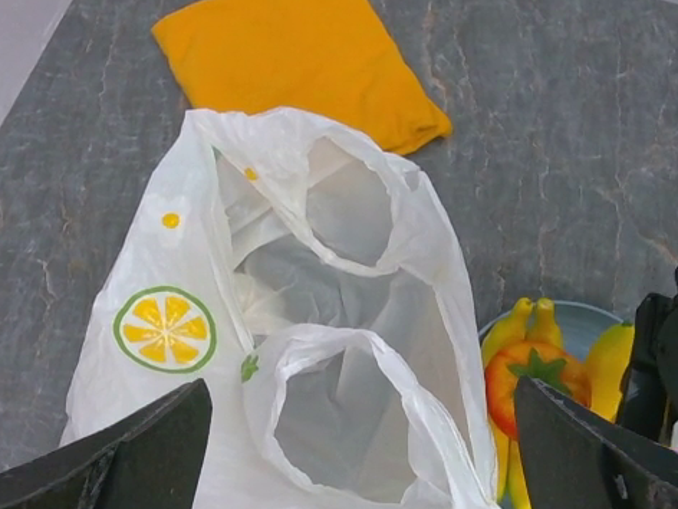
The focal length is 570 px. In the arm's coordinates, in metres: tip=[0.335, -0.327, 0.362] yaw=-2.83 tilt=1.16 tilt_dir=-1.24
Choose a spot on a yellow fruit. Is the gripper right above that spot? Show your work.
Yellow fruit: at (546, 331)
Going straight down, the gripper lands at: (382, 456)
Error right in the picture ≈ 0.129 m
Error up in the picture ≈ 0.090 m
Picture right, in the arm's axes = (cos(yaw), sin(yaw)) = (cos(-2.83), sin(-2.83)) = (-0.952, -0.307)
Picture up, in the arm's axes = (-sin(yaw), cos(yaw)) = (0.307, -0.952)
Move = error right × picture right + error up × picture up = 0.129 × (-0.952, -0.307) + 0.090 × (0.307, -0.952) = (-0.095, -0.125) m
Goal = tip + move = (0.335, -0.327) + (-0.095, -0.125) = (0.240, -0.452) m
Length of the move = √((-0.095)² + (-0.125)²) = 0.157 m
Lined up (within 0.02 m)? 0.157 ≥ 0.02, so no
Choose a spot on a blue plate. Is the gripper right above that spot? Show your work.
Blue plate: at (583, 321)
Going straight down, the gripper lands at: (382, 456)
Error right in the picture ≈ 0.180 m
Error up in the picture ≈ 0.114 m
Picture right, in the arm's axes = (cos(yaw), sin(yaw)) = (cos(-2.83), sin(-2.83)) = (-0.952, -0.307)
Picture up, in the arm's axes = (-sin(yaw), cos(yaw)) = (0.307, -0.952)
Move = error right × picture right + error up × picture up = 0.180 × (-0.952, -0.307) + 0.114 × (0.307, -0.952) = (-0.136, -0.164) m
Goal = tip + move = (0.335, -0.327) + (-0.136, -0.164) = (0.199, -0.491) m
Length of the move = √((-0.136)² + (-0.164)²) = 0.213 m
Lined up (within 0.02 m)? 0.213 ≥ 0.02, so no
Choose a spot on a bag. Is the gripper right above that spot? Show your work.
Bag: at (290, 273)
Going straight down, the gripper lands at: (382, 456)
Error right in the picture ≈ -0.082 m
Error up in the picture ≈ 0.163 m
Picture right, in the arm's axes = (cos(yaw), sin(yaw)) = (cos(-2.83), sin(-2.83)) = (-0.952, -0.307)
Picture up, in the arm's axes = (-sin(yaw), cos(yaw)) = (0.307, -0.952)
Move = error right × picture right + error up × picture up = -0.082 × (-0.952, -0.307) + 0.163 × (0.307, -0.952) = (0.128, -0.130) m
Goal = tip + move = (0.335, -0.327) + (0.128, -0.130) = (0.463, -0.457) m
Length of the move = √(0.128² + (-0.130)²) = 0.182 m
Lined up (within 0.02 m)? 0.182 ≥ 0.02, so no
